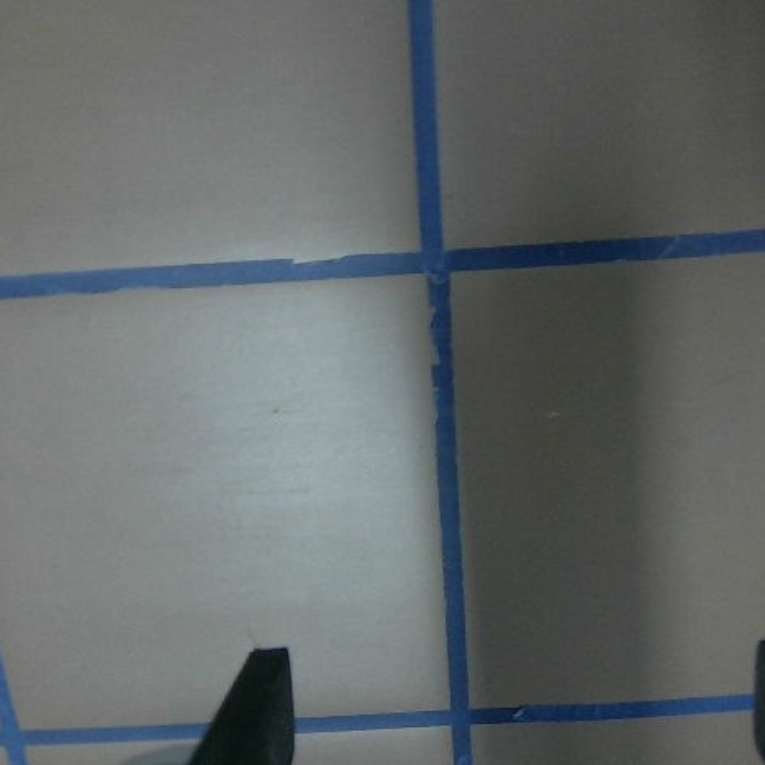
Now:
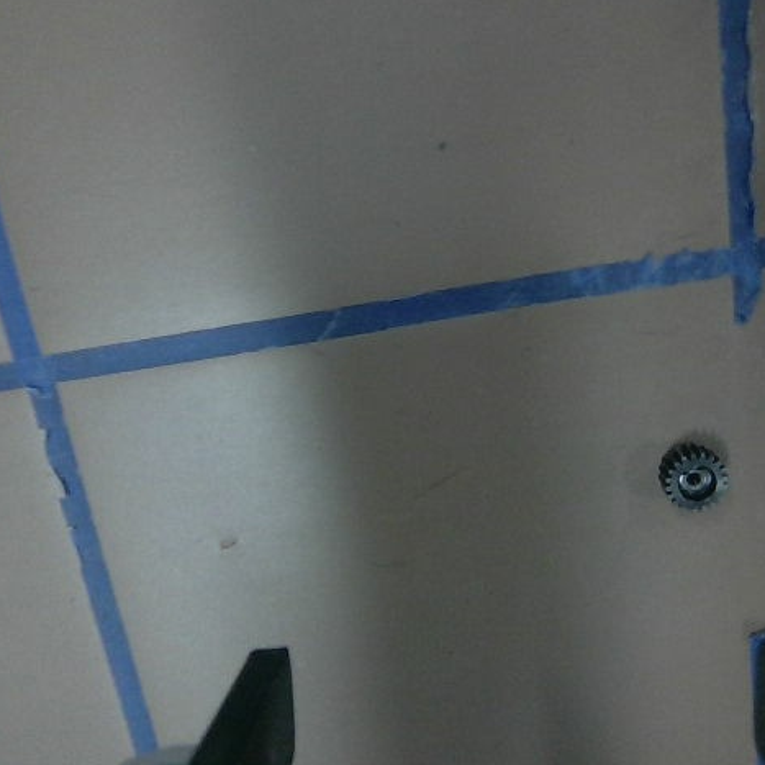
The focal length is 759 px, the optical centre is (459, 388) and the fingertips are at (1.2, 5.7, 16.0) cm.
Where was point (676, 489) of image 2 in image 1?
out of view
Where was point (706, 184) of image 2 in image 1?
out of view
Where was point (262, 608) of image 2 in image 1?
[568, 470]
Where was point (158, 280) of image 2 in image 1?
[542, 200]
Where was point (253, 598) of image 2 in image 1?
[562, 461]
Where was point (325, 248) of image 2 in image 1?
[676, 187]
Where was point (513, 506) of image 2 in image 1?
out of view
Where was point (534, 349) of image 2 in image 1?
out of view
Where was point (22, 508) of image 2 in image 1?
[401, 369]
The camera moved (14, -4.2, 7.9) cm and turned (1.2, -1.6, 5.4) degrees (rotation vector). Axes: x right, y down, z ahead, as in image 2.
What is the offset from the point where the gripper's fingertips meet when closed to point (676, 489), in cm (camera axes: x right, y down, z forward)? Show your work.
In image 1: out of view, so can't triangulate
Depth ~ 26.6 cm
Right of the camera = (x - centre x) * depth / focal length = (676 - 459) * 26.6 / 759 = 7.6 cm
Down from the camera = (y - centre y) * depth / focal length = (489 - 388) * 26.6 / 759 = 3.5 cm
Offset = (right, down, depth) - fingertips = (7.6, 3.5, 26.6) - (1.2, 5.7, 16.0) = (6.4, -2.2, 10.6) cm
Would the fingertips close on that exact spot? no
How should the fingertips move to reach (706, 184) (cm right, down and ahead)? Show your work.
In image 1: out of view, so can't triangulate
Depth ~ 24.5 cm
Right of the camera = (x - centre x) * depth / focal length = (706 - 459) * 24.5 / 759 = 8.0 cm
Down from the camera = (y - centre y) * depth / focal length = (184 - 388) * 24.5 / 759 = -6.6 cm
Offset = (right, down, depth) - fingertips = (8.0, -6.6, 24.5) - (1.2, 5.7, 16.0) = (6.8, -12.3, 8.5) cm
Would the fingertips close on that exact spot? no
